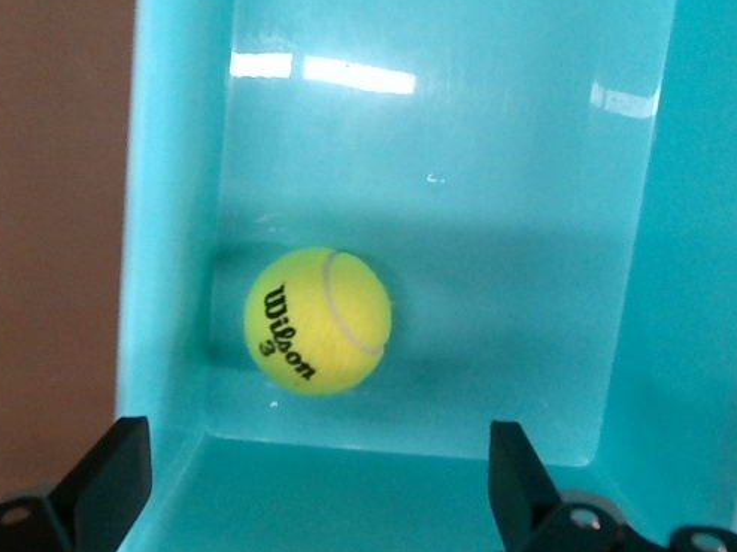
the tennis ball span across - 6 cm
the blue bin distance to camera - 29 cm
